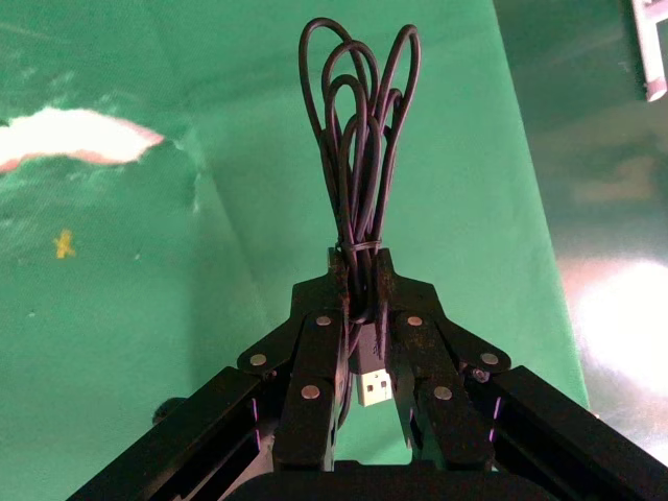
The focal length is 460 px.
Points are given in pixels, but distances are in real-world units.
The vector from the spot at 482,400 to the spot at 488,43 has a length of 33.3 centimetres.
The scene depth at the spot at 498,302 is 37.4 centimetres.
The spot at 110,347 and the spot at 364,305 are 19.6 centimetres apart.
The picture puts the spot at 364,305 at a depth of 14.8 centimetres.
